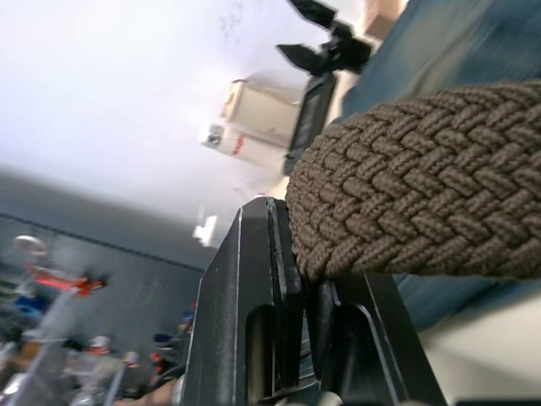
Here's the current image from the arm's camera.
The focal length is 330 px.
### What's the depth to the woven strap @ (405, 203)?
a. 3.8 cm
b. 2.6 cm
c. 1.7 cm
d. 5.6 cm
d

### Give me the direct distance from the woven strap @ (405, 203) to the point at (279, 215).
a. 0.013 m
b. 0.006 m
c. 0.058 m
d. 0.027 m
d

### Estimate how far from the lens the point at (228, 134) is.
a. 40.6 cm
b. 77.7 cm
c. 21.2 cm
b

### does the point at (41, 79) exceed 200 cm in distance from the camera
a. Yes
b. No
b

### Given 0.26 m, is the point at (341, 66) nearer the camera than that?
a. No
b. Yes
a

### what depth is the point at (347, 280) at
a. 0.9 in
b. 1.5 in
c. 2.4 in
c

